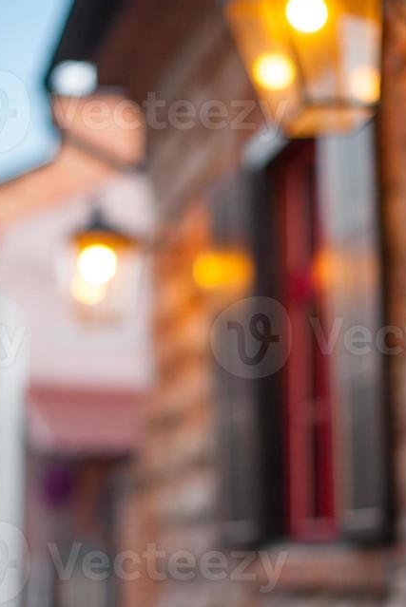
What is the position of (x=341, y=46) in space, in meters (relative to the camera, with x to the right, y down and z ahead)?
(0.38, -0.71, 3.48)

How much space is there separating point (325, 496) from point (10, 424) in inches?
335

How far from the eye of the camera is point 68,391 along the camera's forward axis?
12.6 meters

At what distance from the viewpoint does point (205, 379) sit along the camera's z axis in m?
6.22

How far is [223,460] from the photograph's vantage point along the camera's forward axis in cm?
554

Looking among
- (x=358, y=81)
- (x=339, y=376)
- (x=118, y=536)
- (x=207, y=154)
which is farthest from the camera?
(x=118, y=536)

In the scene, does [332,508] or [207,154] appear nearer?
[332,508]

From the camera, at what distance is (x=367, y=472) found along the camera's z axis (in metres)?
4.13

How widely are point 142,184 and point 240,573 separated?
927 centimetres

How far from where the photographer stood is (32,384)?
41.1 ft

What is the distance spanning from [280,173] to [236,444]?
119 centimetres

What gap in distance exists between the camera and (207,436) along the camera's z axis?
6.17m

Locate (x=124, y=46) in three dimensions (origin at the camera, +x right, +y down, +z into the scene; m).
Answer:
(-0.46, -1.50, 7.29)

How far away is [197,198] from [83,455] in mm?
5694

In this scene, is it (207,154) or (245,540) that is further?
(207,154)

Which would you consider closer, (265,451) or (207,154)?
(265,451)

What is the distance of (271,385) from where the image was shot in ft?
17.4

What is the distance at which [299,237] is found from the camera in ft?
17.5

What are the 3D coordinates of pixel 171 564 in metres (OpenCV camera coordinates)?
(-0.17, 1.41, 6.65)

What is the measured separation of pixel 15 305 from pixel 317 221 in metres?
8.55

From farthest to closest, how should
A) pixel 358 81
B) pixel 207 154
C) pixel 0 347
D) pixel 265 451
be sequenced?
pixel 0 347
pixel 207 154
pixel 265 451
pixel 358 81

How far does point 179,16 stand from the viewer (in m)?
6.71

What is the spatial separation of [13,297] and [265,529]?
875 cm
